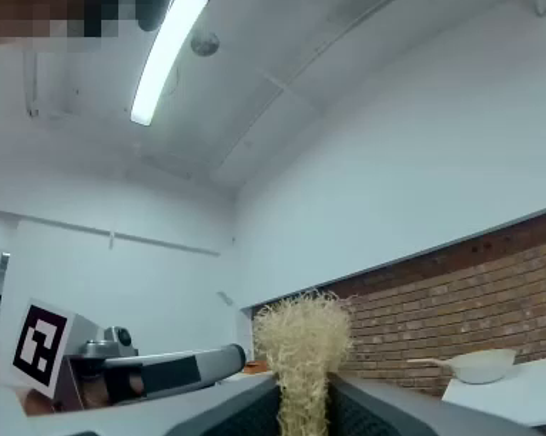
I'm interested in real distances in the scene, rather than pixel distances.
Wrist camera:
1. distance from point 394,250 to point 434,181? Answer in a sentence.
distance from point 394,250 to point 434,181 is roughly 50.0 cm
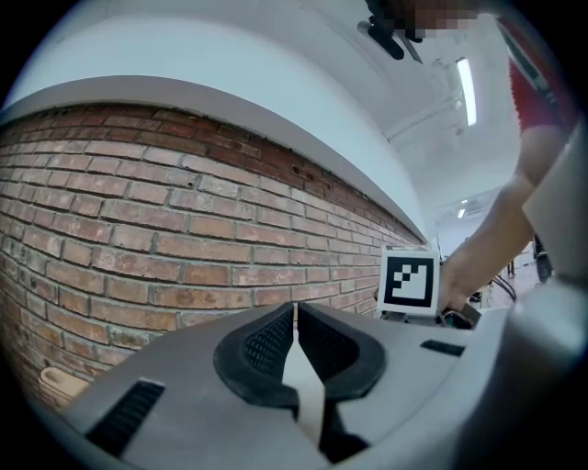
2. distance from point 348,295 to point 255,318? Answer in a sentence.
distance from point 348,295 to point 255,318 is roughly 62.2 cm
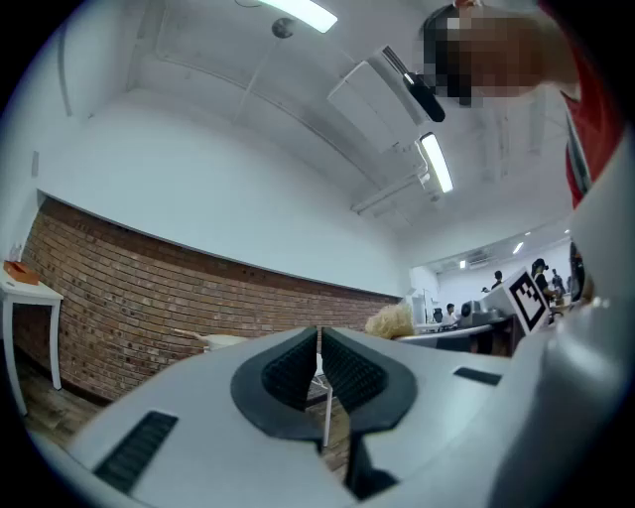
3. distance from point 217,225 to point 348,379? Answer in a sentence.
distance from point 217,225 to point 348,379 is roughly 140.1 cm
